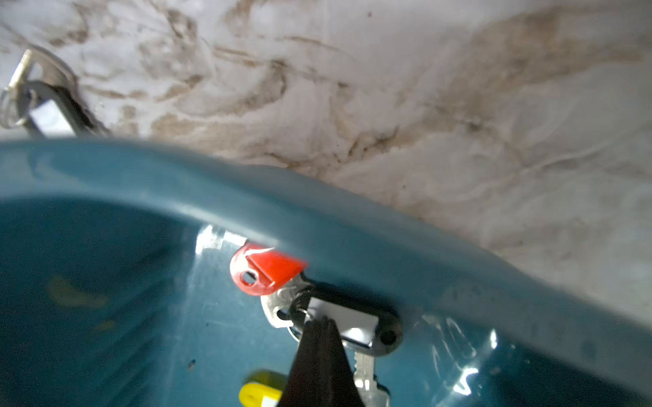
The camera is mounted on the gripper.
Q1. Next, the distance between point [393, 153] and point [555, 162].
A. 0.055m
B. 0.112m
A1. A. 0.055m

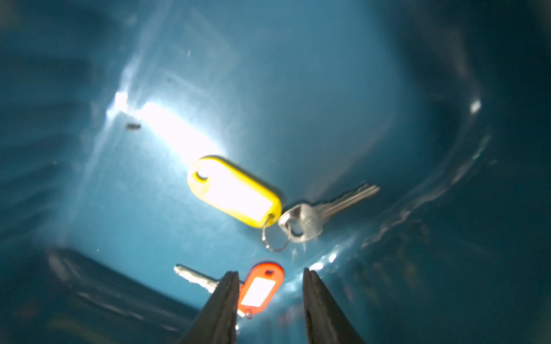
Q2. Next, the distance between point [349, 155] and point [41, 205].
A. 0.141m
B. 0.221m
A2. A. 0.141m

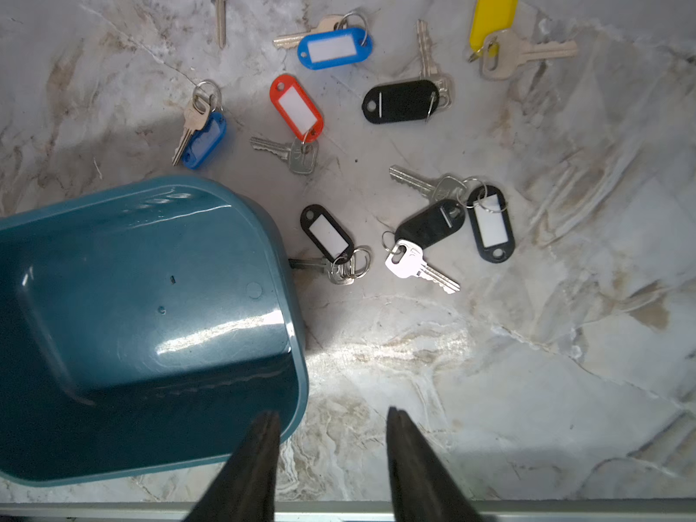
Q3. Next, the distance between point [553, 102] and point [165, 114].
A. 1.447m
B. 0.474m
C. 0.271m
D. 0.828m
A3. C. 0.271m

